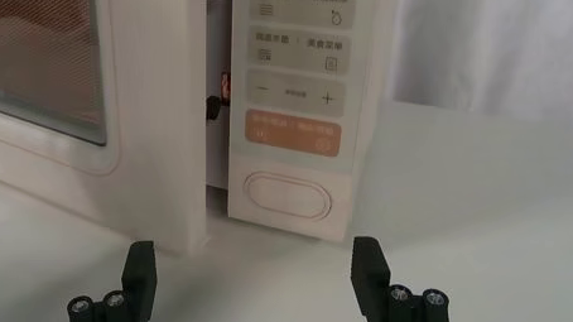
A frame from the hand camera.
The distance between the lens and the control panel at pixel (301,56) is 285 millimetres.
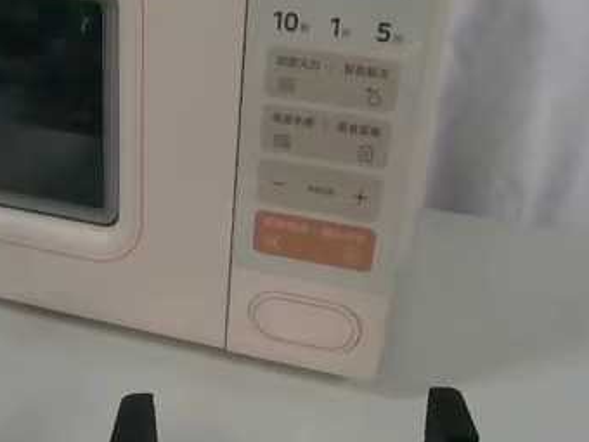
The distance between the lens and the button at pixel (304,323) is 351 millimetres.
